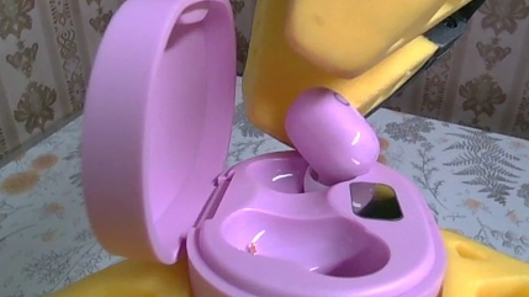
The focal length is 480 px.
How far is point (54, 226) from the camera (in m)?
0.483
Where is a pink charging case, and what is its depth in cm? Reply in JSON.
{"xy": [310, 286], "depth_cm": 5.9}
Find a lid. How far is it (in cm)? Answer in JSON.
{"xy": [175, 104], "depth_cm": 9.3}
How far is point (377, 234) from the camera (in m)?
0.072
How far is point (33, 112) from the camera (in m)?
0.640
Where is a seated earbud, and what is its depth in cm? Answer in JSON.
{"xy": [327, 128], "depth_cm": 8.5}
